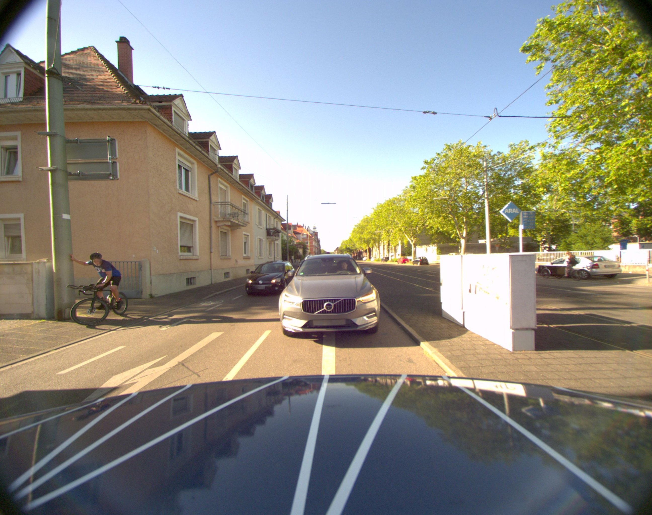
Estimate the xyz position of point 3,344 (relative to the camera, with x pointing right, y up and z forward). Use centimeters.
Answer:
(-658, -172, 466)

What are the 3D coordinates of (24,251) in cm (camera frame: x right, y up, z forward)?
(-1224, 36, 925)

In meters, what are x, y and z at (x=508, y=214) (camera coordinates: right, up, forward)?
(18.68, 4.65, 23.60)

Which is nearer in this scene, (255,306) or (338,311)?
(338,311)

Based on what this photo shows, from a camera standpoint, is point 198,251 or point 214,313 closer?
point 214,313

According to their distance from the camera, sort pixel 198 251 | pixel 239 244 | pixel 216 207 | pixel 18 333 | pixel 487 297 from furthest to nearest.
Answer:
pixel 239 244 > pixel 216 207 > pixel 198 251 > pixel 18 333 > pixel 487 297

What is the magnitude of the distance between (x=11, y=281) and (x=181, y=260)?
5.50m

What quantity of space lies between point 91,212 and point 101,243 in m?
1.27

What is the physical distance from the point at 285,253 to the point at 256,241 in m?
15.7

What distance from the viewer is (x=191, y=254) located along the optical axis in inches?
492

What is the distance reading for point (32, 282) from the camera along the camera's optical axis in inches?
227

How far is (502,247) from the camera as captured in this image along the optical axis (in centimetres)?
4341

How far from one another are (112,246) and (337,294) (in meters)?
10.3

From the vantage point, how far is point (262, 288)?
953cm

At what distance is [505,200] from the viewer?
90.1 feet

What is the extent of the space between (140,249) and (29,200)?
191 inches

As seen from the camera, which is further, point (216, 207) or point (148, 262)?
point (216, 207)

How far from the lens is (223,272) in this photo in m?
15.6

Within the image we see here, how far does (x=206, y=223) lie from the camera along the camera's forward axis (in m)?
13.6

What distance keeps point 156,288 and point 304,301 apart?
8.78 meters

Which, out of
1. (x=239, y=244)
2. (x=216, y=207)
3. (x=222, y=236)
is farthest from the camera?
(x=239, y=244)

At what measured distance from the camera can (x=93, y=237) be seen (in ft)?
30.3

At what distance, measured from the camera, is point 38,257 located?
9.28 meters
